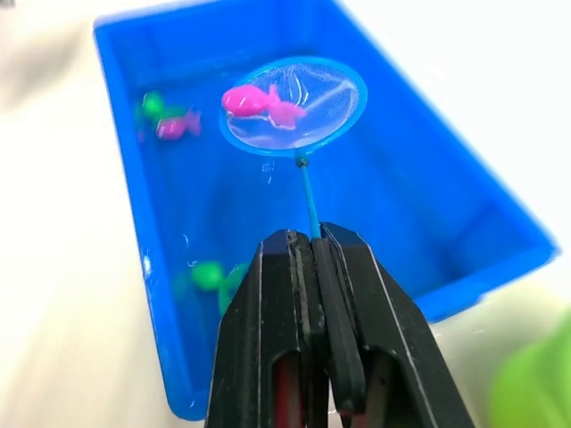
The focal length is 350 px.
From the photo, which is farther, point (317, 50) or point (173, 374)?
point (317, 50)

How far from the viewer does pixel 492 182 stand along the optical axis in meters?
0.18

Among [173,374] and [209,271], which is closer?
[173,374]

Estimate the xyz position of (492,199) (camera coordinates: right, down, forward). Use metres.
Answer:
(0.107, -0.006, 0.180)

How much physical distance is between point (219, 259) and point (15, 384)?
136 millimetres

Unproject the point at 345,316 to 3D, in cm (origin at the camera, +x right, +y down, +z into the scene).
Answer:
(1.0, 1.8, 6.0)

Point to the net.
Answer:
[293, 104]

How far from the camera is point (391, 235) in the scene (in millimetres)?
227

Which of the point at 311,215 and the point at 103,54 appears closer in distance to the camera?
the point at 311,215

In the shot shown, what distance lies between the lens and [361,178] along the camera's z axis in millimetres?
252

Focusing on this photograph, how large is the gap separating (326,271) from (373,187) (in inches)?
7.41

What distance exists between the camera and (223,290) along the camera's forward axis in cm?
20.6

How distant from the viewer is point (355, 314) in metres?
0.06

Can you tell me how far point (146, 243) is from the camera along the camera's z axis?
0.579 ft

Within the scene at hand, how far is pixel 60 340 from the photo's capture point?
8.40 inches

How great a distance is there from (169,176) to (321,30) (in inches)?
7.13

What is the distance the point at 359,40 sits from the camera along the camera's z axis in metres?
0.26

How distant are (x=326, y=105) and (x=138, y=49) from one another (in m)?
0.20
